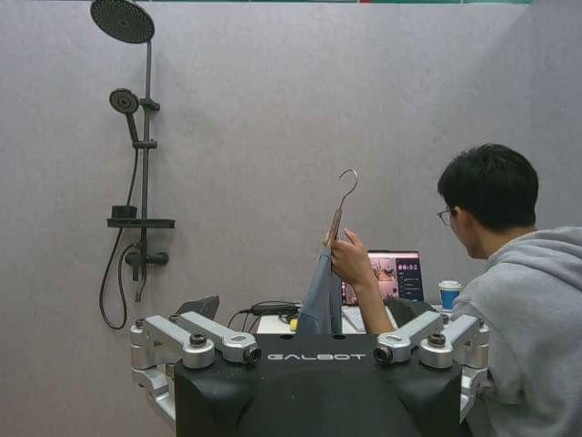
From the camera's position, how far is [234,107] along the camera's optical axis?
1686 millimetres

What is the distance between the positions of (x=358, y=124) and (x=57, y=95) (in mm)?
1443

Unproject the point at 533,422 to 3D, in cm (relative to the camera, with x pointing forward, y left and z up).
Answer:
(61.1, -42.1, -34.7)

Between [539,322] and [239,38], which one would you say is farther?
[239,38]

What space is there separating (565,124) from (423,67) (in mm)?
640

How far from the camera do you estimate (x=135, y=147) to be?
63.44 inches

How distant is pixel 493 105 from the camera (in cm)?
167.9

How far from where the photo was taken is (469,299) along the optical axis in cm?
66.6

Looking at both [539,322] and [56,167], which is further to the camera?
[56,167]

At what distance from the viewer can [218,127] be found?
1.684m

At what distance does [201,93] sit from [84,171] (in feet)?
2.197

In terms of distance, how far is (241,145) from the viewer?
66.17 inches

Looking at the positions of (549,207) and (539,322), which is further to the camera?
(549,207)

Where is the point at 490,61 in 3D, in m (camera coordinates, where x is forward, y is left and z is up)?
(1.684, -0.960, 0.757)

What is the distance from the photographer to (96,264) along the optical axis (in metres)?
1.669

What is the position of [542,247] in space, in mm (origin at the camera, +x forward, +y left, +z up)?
(673, -482, -50)

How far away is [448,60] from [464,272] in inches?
39.59

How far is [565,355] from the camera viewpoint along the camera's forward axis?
0.574 metres

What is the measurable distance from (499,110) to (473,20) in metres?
0.449

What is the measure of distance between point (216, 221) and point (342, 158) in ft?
2.158

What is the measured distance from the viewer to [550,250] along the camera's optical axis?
0.653 meters
